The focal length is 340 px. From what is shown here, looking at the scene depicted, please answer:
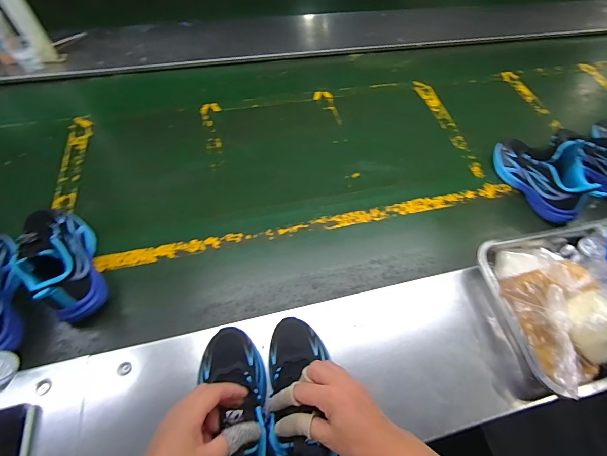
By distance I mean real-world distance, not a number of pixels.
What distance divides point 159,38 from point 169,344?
3.067 ft

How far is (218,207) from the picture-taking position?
2.453 feet

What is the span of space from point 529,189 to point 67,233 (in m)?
0.893

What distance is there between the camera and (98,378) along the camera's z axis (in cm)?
54.0

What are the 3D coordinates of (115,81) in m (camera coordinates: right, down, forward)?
(-0.509, -0.403, 1.005)

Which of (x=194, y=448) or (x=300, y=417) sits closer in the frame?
(x=194, y=448)

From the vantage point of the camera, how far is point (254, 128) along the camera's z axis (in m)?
0.894

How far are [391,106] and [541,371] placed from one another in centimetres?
71.1

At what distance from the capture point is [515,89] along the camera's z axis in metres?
0.972

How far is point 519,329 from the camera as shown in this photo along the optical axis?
0.496m

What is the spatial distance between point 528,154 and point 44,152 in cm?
110.4

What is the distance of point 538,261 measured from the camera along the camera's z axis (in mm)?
520

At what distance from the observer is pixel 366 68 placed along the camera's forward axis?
1.050 metres

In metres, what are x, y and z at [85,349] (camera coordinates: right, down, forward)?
(-0.337, 0.189, 0.579)

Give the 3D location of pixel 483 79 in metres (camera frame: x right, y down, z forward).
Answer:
(0.554, -0.456, 0.994)

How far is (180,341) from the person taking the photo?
1.862ft

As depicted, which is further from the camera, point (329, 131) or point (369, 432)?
point (329, 131)

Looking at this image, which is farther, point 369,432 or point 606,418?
point 606,418

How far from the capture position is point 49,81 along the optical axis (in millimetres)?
1011

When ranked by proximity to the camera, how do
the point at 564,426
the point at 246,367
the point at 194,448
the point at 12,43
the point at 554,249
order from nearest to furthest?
1. the point at 194,448
2. the point at 246,367
3. the point at 554,249
4. the point at 564,426
5. the point at 12,43

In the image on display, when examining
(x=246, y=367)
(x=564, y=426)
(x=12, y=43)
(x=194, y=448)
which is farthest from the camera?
(x=12, y=43)

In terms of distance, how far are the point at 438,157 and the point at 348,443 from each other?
668 millimetres

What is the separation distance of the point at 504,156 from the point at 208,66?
83.4cm
